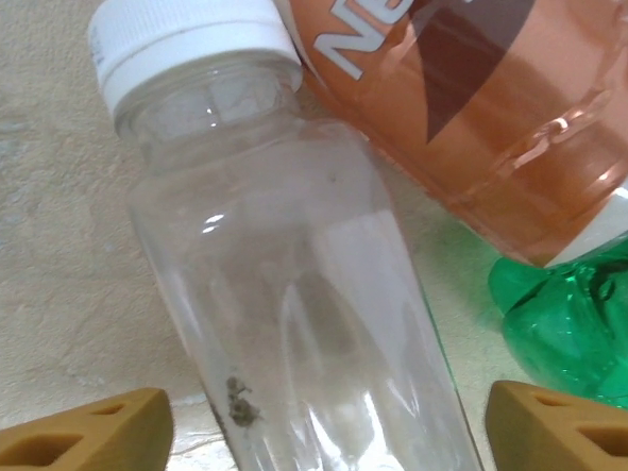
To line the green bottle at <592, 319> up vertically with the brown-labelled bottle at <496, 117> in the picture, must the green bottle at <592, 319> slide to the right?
No.
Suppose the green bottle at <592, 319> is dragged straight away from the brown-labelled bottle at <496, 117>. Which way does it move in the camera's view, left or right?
Right.
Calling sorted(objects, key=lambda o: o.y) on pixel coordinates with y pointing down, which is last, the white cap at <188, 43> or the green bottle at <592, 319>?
The green bottle.
